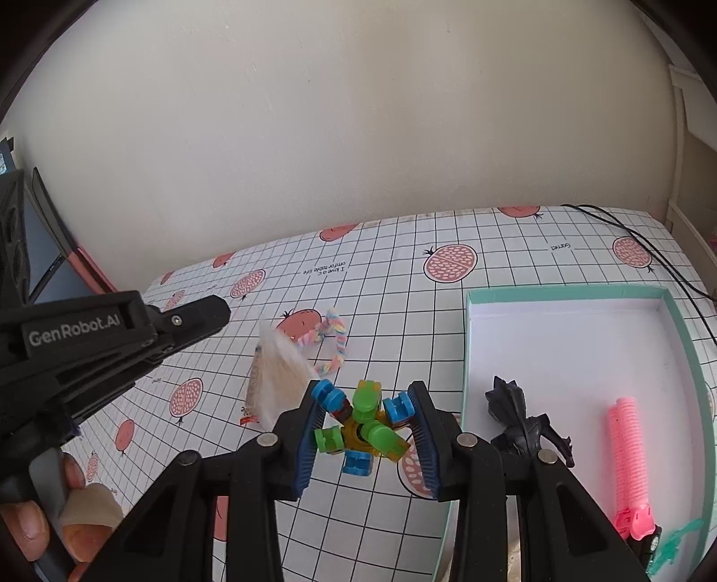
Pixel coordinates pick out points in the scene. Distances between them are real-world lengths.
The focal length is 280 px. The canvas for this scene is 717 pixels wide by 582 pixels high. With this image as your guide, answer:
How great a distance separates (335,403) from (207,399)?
0.279m

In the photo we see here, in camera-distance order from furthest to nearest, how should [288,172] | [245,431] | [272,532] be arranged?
[288,172], [245,431], [272,532]

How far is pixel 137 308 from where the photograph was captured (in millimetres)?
70

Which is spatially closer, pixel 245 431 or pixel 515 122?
pixel 245 431

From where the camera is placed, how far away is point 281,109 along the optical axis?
0.356 metres

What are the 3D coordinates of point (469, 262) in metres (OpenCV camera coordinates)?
(0.125, -0.063, 0.302)

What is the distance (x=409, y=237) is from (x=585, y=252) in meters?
0.242

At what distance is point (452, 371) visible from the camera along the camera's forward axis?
224mm

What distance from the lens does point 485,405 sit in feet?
0.624

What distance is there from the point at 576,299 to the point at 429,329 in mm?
151

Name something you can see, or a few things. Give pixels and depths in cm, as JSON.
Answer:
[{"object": "cream wall", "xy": [359, 134], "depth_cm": 37.4}, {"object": "teal-rimmed white tray", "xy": [560, 293], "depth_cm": 20.3}, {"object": "pomegranate-print tablecloth", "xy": [403, 314], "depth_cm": 28.4}]

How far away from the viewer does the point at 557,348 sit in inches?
7.58

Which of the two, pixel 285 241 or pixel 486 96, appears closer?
pixel 486 96

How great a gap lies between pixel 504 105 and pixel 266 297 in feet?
1.517

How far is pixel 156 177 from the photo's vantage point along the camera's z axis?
0.505 m

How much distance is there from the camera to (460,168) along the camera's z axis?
1.235 ft

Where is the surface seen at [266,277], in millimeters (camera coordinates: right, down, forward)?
(-158, -63, 431)

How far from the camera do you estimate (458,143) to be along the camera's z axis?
0.345m
